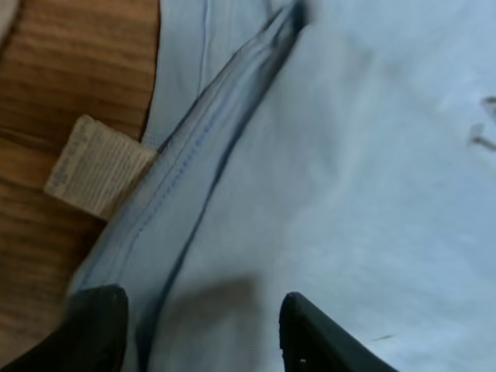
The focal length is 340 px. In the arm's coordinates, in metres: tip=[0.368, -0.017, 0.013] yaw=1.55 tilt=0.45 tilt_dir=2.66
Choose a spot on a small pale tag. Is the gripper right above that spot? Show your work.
Small pale tag: at (105, 160)
Going straight down, the gripper lands at: (192, 283)
Offset right in the image ≈ -0.028 m
Offset up in the image ≈ 0.040 m
Image right, in the arm's axes = (cos(yaw), sin(yaw)) = (cos(1.55), sin(1.55)) = (0.021, 1.000)
Image up, in the arm's axes = (-sin(yaw), cos(yaw)) = (-1.000, 0.021)
Move = offset right · image right + offset up · image up = -0.028 · (0.021, 1.000) + 0.040 · (-1.000, 0.021) = (-0.041, -0.027) m
Target = tip + move = (0.368, -0.017) + (-0.041, -0.027) = (0.327, -0.044) m
Distance to move = √((-0.041)² + (-0.027)²) = 0.049 m
Lined up (within 0.02 m)? 0.049 ≥ 0.02, so no
